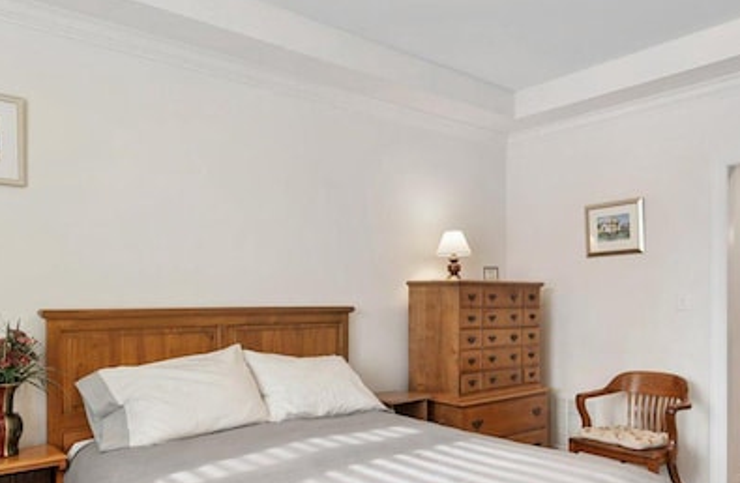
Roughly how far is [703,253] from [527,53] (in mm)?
1605

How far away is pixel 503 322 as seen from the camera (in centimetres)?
403

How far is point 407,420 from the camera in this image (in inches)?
116

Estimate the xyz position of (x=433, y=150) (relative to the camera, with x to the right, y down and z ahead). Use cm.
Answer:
(45, -63, 444)

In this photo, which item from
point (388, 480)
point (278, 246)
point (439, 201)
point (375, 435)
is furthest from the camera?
point (439, 201)

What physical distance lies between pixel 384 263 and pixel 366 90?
109 cm

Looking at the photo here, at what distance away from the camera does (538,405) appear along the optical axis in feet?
13.4

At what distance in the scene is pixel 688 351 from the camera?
148 inches

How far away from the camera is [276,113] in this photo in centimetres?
364

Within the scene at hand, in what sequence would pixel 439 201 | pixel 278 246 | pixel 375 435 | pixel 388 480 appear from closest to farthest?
pixel 388 480, pixel 375 435, pixel 278 246, pixel 439 201

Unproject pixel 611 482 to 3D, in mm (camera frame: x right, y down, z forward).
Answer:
(807, 804, 1996)

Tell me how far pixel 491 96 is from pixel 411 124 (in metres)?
0.58

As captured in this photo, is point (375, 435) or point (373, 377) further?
point (373, 377)

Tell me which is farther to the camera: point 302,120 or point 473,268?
point 473,268

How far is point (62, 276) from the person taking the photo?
2.83 m

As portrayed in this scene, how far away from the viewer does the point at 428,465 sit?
2.16 m

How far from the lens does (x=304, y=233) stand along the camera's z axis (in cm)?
372

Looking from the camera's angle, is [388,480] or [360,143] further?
[360,143]

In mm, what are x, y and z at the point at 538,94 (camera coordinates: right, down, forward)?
(1160, -999, 4352)

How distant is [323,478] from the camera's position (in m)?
1.99

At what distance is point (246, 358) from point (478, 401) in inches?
57.4

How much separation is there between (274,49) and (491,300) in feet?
6.50

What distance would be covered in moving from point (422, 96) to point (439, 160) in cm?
59
